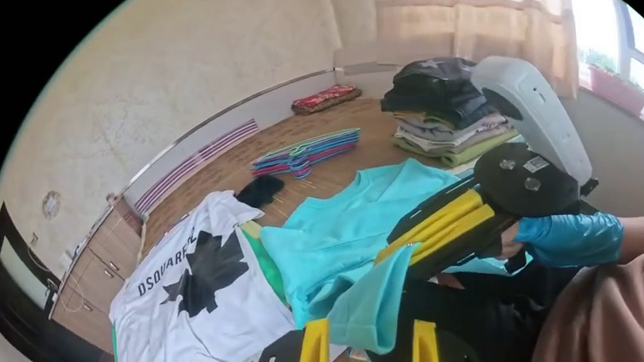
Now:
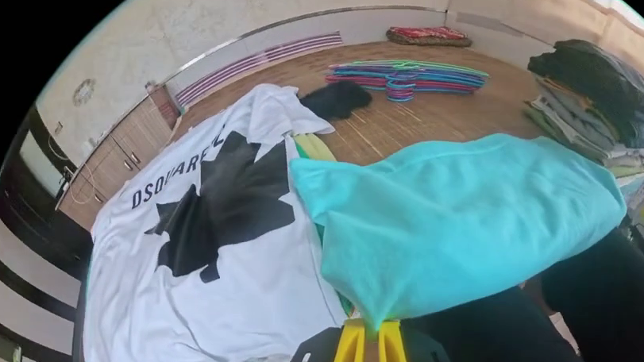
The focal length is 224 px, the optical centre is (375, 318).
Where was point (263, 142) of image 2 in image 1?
[222, 234]
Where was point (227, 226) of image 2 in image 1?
[216, 281]
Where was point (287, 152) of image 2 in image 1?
[238, 236]
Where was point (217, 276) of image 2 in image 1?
[216, 306]
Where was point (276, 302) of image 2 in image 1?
[249, 308]
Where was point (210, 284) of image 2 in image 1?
[212, 312]
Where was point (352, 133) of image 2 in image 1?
[276, 212]
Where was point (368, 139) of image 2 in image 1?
[286, 213]
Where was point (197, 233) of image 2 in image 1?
[198, 291]
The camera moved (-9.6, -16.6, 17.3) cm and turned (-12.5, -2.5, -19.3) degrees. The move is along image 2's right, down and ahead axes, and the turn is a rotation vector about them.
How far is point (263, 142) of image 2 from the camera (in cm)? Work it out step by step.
Match in image 1: (222, 234)
Lens distortion: too large to triangulate
Estimated depth ≈ 27.3 cm
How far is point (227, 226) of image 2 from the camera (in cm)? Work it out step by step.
Match in image 1: (216, 281)
Lens distortion: too large to triangulate
Estimated depth ≈ 21.9 cm
